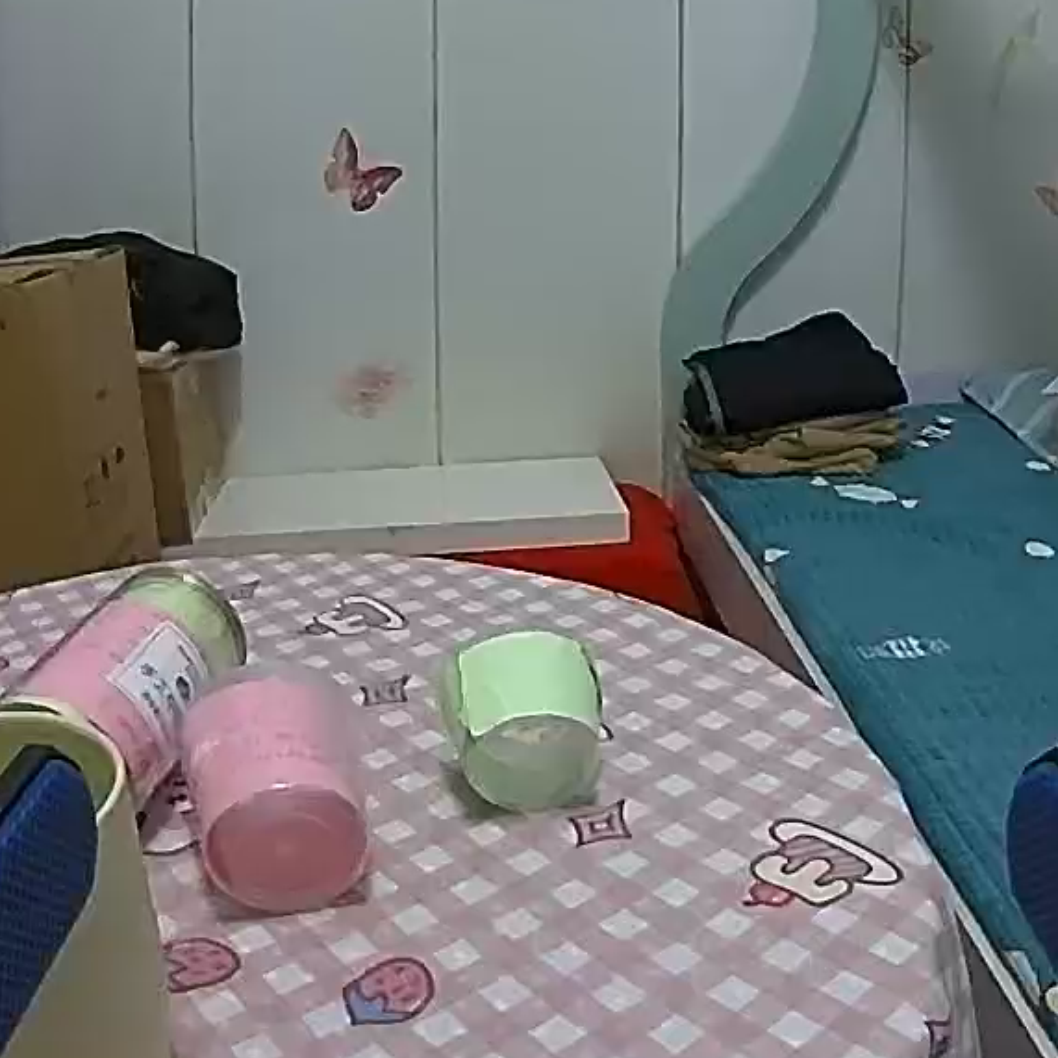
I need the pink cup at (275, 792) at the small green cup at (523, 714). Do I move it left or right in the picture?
right
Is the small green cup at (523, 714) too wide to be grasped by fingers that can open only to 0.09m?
no
